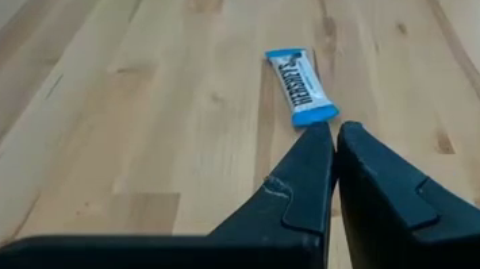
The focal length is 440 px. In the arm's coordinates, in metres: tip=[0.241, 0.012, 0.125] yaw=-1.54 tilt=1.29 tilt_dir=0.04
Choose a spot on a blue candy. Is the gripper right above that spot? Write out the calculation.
Blue candy: at (302, 85)
Spot straight below the gripper: below the picture
Error right in the picture ≈ -0.011 m
Error up in the picture ≈ 0.191 m
Picture right, in the arm's axes = (cos(yaw), sin(yaw)) = (cos(-1.54), sin(-1.54)) = (0.031, -1.000)
Picture up, in the arm's axes = (-sin(yaw), cos(yaw)) = (1.000, 0.031)
Move = error right * picture right + error up * picture up = -0.011 * (0.031, -1.000) + 0.191 * (1.000, 0.031) = (0.191, 0.017) m
Target = tip + move = (0.241, 0.012) + (0.191, 0.017) = (0.432, 0.029) m
Distance to move = sqrt(0.191^2 + 0.017^2) = 0.192 m
Lined up (within 0.02 m)? 0.192 >= 0.02, so no
